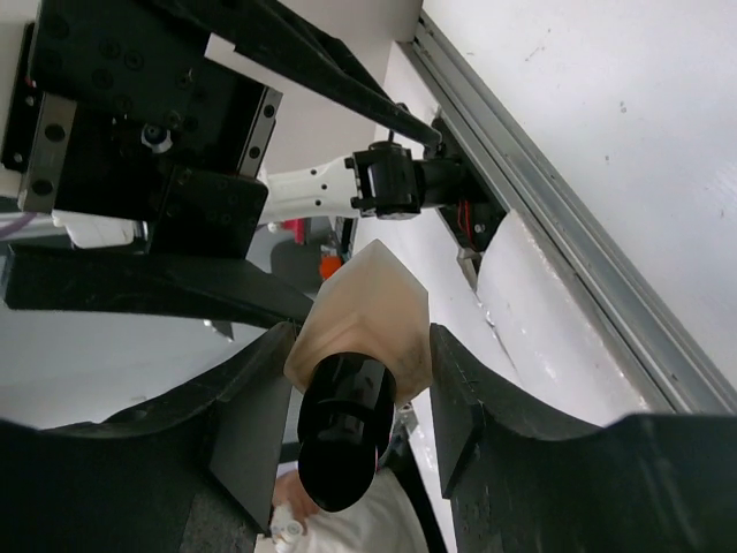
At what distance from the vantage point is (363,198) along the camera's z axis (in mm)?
513

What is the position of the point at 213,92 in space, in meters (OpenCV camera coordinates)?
(-0.071, -0.078, 0.193)

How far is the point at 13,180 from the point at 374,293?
0.448 feet

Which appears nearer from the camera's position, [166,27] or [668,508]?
[668,508]

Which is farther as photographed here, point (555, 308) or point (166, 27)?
point (555, 308)

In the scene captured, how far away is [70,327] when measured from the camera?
8.944ft

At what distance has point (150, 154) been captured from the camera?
185 mm

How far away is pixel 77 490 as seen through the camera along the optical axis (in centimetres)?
4.6

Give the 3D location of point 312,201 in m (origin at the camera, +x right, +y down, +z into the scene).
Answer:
(-0.075, -0.082, 0.515)

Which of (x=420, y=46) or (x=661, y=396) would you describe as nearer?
(x=661, y=396)

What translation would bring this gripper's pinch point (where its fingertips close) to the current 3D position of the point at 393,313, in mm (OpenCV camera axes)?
(10, -8, -20)

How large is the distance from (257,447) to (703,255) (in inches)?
12.98

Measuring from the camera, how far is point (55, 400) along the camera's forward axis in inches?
105.06

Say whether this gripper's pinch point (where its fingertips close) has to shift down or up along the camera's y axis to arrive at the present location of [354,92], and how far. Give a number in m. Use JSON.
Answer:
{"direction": "up", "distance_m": 0.080}

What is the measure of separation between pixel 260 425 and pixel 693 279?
13.01 inches

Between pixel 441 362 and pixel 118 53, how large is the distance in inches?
5.75

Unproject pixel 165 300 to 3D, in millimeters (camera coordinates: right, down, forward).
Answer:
(-81, 10, 170)

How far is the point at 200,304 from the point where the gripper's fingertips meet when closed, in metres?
0.07

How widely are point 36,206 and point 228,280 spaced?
2.81 inches

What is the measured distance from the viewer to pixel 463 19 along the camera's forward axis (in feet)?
1.79

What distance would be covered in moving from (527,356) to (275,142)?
550mm

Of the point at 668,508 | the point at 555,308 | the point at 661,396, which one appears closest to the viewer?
the point at 668,508

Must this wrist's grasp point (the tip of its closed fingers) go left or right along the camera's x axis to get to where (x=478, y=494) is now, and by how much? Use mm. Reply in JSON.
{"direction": "right", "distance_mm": 21}

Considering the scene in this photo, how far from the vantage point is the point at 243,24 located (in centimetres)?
14.4

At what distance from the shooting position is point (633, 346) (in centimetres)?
37.5

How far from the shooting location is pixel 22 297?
15.0cm

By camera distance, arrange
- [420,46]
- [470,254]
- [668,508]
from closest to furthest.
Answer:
[668,508], [470,254], [420,46]
